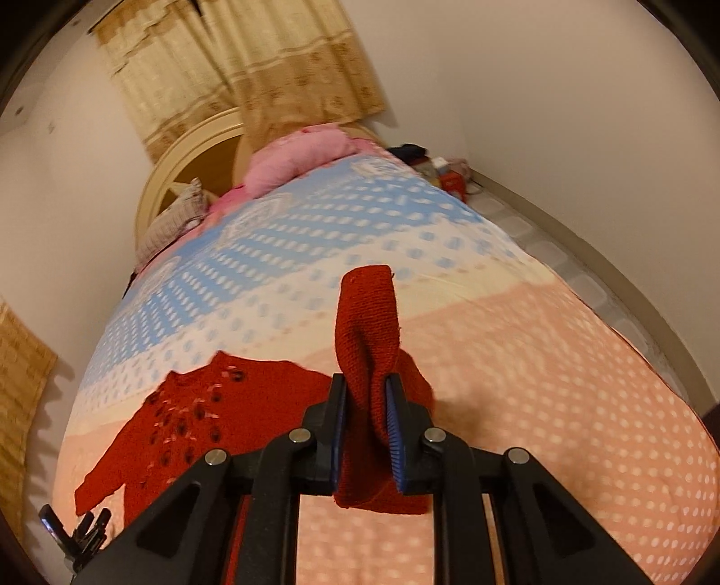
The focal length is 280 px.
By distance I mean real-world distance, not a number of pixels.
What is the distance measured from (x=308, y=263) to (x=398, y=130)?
4.975 ft

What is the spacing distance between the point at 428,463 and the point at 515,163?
169.8 centimetres

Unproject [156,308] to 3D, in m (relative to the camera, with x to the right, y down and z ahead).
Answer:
(-0.716, -0.008, 0.772)

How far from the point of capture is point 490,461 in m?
0.064

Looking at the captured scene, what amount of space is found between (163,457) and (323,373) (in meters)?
0.330

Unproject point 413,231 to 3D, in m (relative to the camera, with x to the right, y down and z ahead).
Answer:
(0.101, -0.159, 0.528)

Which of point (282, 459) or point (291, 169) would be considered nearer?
point (282, 459)

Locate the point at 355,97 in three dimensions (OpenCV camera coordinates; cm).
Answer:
(-4.3, -129.6, 131.7)

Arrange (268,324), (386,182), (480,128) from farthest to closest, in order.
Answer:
(480,128), (386,182), (268,324)

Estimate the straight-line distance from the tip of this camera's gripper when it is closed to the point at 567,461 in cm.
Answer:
23.2

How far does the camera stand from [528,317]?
32.6 centimetres

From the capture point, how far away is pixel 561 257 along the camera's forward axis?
109.7 cm

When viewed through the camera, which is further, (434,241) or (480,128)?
(480,128)

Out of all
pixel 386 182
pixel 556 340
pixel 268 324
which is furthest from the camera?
pixel 386 182

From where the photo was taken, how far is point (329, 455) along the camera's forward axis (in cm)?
6.7

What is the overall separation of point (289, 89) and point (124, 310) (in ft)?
4.946

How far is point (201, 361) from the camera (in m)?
0.479

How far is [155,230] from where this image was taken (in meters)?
1.367

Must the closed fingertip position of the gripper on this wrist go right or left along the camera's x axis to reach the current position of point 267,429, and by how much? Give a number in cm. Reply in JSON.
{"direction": "left", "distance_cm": 12.1}

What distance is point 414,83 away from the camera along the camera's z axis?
132.9 centimetres

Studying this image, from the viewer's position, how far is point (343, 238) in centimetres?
58.9

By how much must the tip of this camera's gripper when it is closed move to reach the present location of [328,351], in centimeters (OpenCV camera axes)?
(-4.9, 2.0, 25.5)

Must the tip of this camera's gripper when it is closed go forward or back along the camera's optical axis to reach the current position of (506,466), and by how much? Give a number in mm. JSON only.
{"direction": "back", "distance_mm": 71}

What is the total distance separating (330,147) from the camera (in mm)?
1111

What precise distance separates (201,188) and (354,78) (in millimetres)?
1204

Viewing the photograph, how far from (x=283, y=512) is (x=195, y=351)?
57.2 cm
